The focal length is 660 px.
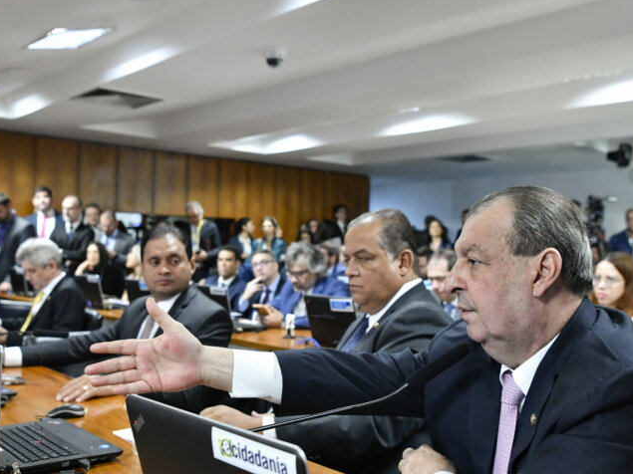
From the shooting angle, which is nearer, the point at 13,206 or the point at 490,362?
the point at 490,362

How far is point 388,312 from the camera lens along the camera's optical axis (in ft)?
7.05

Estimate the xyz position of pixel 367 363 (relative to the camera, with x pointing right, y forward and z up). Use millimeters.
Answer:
(124, 1615, -311)

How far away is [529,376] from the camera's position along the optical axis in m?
1.28

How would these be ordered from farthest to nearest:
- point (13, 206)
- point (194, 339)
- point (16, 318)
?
point (13, 206)
point (16, 318)
point (194, 339)

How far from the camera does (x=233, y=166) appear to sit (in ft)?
38.3

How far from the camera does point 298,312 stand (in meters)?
5.13

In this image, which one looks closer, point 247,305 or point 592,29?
point 592,29

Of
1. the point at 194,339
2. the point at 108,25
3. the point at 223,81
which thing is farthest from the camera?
the point at 223,81

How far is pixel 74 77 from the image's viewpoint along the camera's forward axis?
20.8 ft

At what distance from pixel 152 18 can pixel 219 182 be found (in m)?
6.76

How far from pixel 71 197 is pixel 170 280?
19.3 ft

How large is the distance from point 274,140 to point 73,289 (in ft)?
24.5

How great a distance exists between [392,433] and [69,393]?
3.48 feet

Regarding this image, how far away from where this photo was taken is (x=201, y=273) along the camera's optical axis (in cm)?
828

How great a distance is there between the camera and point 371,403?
4.29 feet

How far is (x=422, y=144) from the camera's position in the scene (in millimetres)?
10413

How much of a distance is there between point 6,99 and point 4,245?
84.0 inches

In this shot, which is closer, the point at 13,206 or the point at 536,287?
the point at 536,287

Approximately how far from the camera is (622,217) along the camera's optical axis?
1183 centimetres

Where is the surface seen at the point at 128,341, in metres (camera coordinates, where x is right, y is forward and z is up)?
(-0.39, 1.36, -0.22)

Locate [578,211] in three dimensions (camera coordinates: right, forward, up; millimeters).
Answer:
(493, 1265, 47)

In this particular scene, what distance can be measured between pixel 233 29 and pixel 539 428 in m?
3.97
